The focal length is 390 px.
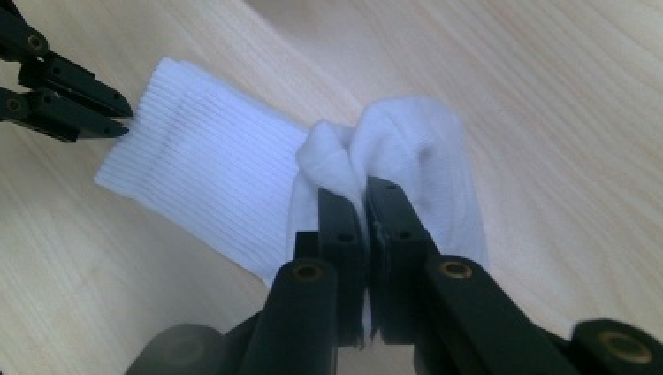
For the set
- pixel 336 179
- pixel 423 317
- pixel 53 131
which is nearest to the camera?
pixel 423 317

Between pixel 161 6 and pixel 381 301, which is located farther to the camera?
pixel 161 6

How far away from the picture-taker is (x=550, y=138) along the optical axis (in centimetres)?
19.4

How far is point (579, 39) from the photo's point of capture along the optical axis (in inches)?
7.82

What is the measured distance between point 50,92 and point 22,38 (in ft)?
0.069

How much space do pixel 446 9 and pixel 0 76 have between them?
25.0cm

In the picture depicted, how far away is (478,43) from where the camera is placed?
201 mm

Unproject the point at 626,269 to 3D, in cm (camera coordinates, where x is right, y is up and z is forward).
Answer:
(14.2, -4.0, 18.7)

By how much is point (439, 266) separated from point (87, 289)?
198mm

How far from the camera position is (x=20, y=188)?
8.08 inches

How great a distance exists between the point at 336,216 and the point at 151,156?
0.146 metres

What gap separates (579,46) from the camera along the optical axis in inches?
7.80

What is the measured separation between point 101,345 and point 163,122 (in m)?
0.120

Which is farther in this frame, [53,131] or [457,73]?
[457,73]

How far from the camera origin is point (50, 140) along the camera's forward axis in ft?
0.679

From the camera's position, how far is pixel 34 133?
20.8 centimetres

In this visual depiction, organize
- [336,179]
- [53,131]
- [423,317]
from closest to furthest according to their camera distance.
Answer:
[423,317] → [336,179] → [53,131]

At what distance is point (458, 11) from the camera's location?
203 mm

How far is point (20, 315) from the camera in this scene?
0.650 ft

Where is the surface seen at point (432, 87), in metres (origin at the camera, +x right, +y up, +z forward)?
(0.052, 0.052, 0.200)

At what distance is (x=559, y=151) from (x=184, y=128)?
190 mm

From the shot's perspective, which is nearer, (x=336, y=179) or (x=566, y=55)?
(x=336, y=179)

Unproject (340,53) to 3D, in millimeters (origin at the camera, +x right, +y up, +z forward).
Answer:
(5, 71, 204)
